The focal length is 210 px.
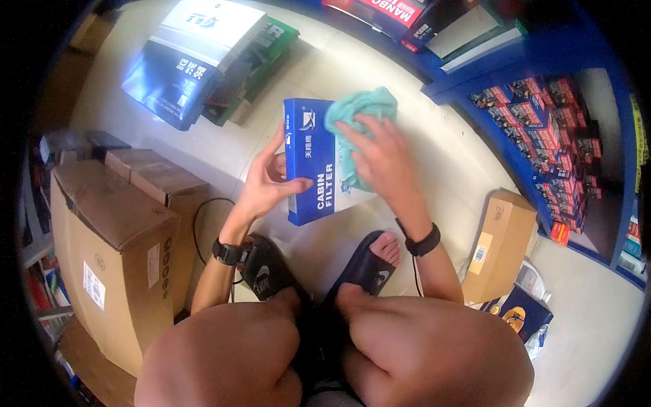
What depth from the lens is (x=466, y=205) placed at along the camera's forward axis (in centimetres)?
56.8

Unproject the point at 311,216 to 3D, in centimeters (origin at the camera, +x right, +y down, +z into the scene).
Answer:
(-4.6, 0.9, 36.4)

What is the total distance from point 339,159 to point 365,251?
0.252m

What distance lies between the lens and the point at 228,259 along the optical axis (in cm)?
30.6

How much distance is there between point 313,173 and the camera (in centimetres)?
33.4

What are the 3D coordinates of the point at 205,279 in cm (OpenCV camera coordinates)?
(-22.7, 11.7, 29.4)

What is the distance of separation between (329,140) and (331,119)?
0.039 metres

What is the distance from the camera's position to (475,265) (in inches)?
21.77

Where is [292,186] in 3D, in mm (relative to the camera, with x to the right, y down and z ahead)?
(-65, -38, 302)

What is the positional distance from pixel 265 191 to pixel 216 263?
0.148m

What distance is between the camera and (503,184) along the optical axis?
1.838 ft

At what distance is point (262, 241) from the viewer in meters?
0.511

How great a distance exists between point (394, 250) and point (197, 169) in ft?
1.818

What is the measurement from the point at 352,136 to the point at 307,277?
1.301 ft

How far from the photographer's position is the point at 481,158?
528mm

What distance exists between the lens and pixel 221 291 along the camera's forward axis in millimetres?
314

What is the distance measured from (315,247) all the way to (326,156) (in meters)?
0.267

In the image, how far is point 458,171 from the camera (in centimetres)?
53.9
